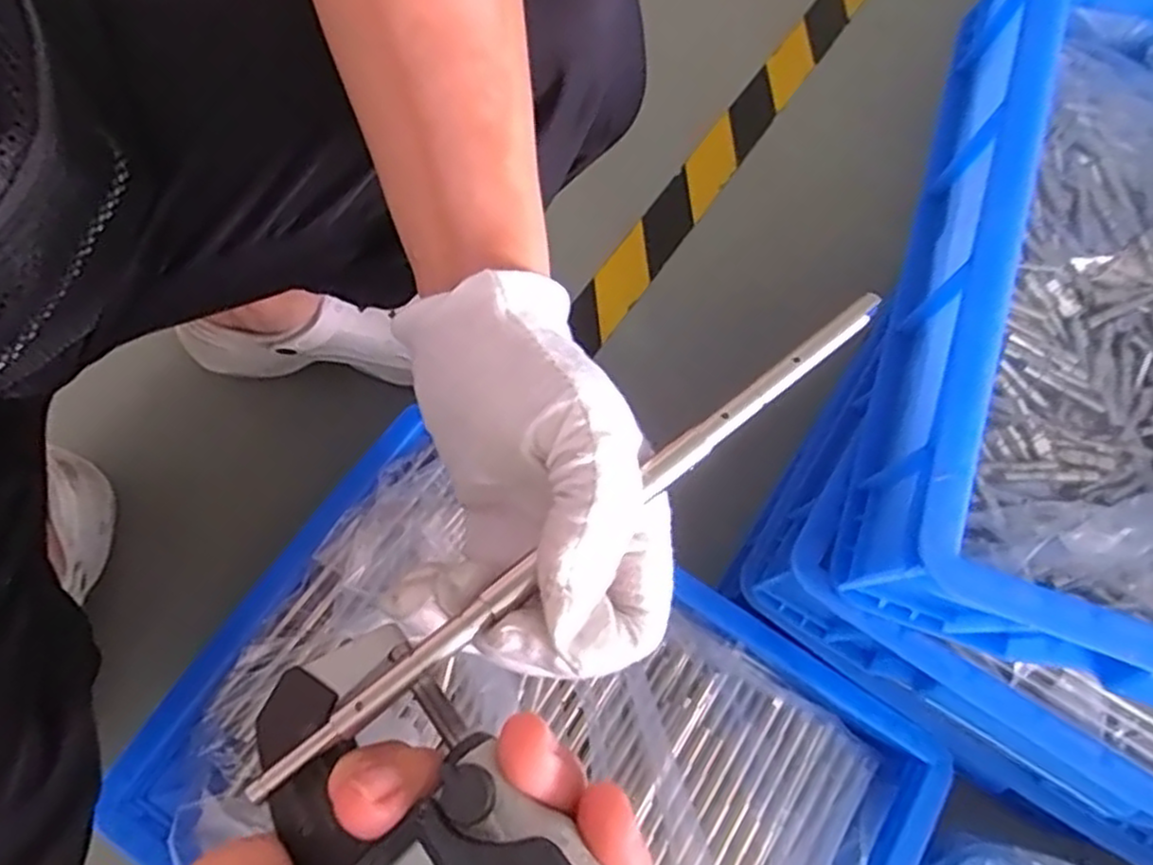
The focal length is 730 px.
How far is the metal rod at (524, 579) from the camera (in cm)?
19.7
